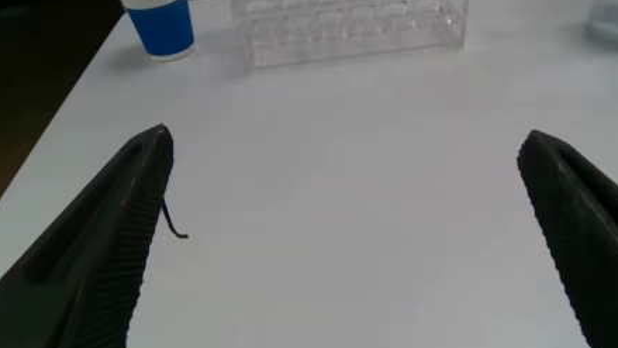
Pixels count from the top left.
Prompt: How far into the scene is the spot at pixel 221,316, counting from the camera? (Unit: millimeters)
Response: 281 millimeters

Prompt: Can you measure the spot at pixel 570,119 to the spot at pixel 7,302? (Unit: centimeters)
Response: 41.2 centimeters

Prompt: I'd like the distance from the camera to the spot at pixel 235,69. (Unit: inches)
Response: 19.6 inches

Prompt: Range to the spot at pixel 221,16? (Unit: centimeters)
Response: 61.3 centimeters

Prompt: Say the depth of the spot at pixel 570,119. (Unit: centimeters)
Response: 37.9 centimeters

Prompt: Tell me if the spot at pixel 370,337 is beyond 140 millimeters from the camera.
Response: Yep

